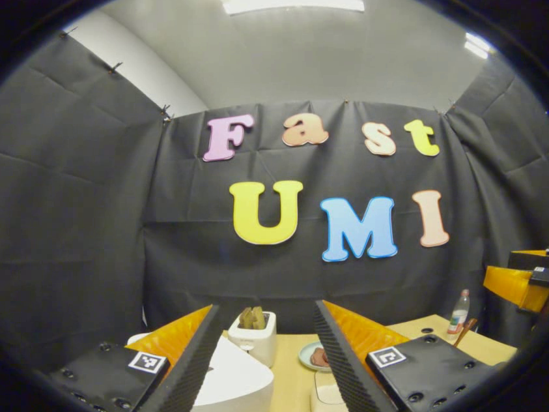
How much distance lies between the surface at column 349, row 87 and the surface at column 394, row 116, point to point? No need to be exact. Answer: 1.62 m
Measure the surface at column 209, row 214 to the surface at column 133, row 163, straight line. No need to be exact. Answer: 0.59 m
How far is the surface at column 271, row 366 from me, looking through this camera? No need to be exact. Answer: 0.50 m
